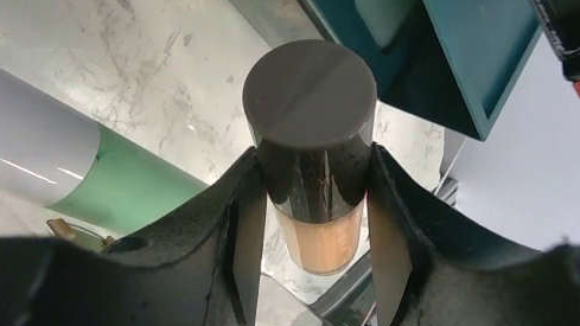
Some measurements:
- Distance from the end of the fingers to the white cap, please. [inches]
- The gap is 3.3 in.
